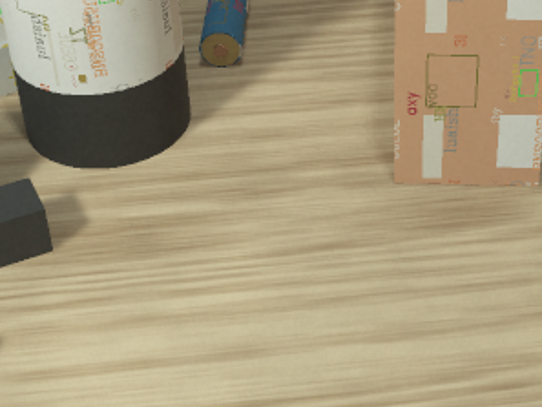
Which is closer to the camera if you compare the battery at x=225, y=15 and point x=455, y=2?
Point x=455, y=2
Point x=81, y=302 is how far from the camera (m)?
~0.51 metres
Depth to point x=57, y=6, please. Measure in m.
~0.53 metres
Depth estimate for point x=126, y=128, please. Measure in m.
~0.57 metres
